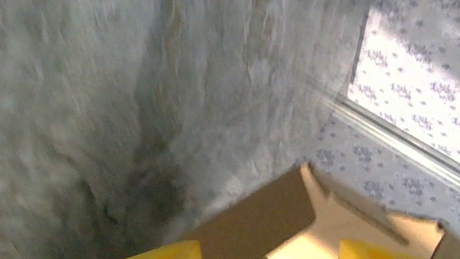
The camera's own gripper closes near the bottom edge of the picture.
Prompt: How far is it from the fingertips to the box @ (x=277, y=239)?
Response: 46 mm

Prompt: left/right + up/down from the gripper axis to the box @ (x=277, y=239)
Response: 4 mm right, 28 mm down

